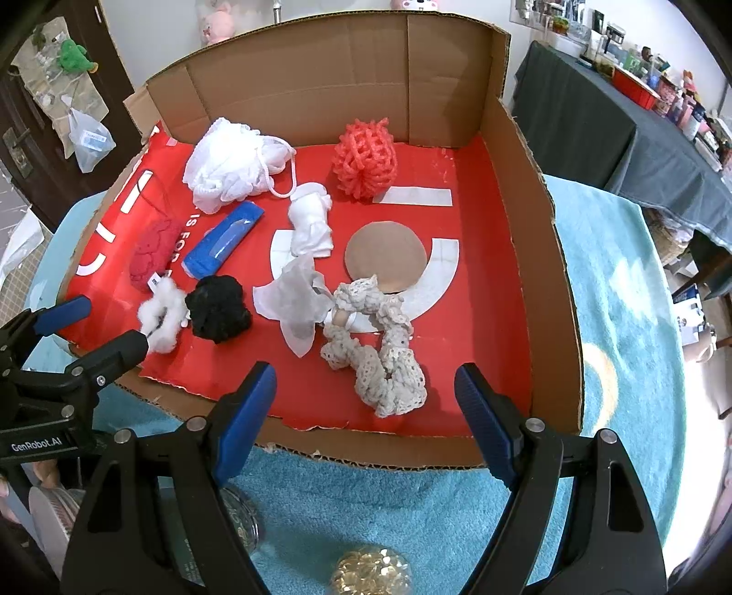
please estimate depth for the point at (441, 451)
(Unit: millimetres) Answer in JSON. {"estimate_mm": 111}
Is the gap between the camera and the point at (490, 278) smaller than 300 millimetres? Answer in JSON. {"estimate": true}
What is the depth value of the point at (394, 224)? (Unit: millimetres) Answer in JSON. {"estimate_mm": 193}
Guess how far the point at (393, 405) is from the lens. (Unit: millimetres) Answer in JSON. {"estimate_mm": 125}
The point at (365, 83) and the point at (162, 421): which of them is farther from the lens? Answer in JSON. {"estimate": "point at (365, 83)"}
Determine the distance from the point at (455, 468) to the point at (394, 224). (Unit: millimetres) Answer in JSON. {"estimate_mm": 155}
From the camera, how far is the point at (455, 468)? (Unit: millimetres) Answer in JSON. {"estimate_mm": 94}
